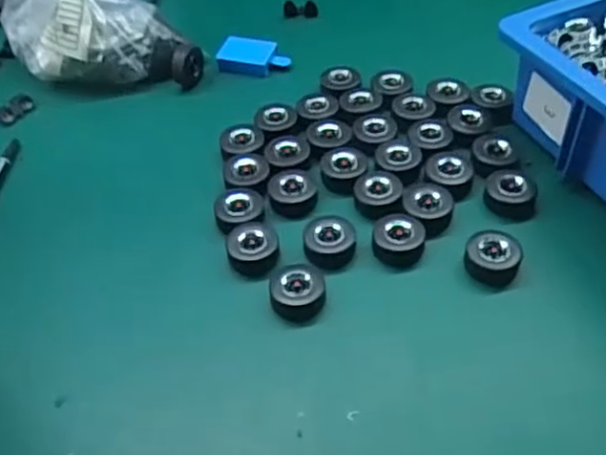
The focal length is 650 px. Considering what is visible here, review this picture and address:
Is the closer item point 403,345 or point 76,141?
point 403,345

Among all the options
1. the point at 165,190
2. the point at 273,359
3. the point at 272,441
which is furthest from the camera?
the point at 165,190

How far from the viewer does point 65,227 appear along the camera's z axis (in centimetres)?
52.9

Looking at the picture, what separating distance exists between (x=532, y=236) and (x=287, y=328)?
0.641 feet

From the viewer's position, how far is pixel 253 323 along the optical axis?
0.450 metres

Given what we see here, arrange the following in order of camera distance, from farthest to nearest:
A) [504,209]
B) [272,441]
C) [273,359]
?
[504,209]
[273,359]
[272,441]

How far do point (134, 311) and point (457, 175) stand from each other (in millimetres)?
264

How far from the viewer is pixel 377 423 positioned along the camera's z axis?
1.272ft

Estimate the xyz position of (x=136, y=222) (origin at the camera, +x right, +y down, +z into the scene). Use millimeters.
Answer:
(-139, -4, 543)

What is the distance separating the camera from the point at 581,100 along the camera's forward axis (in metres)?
0.450

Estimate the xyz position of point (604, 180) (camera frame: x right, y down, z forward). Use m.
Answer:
(0.221, -0.035, 0.478)

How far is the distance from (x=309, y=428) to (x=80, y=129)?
0.354m

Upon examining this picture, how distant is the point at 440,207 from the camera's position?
18.86 inches

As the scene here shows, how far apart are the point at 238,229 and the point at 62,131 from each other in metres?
0.219

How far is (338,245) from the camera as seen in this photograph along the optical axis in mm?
466

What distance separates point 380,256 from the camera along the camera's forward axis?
18.16 inches

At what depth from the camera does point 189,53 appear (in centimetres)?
59.2

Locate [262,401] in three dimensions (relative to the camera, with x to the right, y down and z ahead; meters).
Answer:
(-0.025, 0.109, 0.406)

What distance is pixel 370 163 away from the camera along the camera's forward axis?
51.7 cm

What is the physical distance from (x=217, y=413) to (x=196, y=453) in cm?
2.9

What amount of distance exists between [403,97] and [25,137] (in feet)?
1.097

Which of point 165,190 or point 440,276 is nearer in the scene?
point 440,276

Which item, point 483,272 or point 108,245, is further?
point 108,245
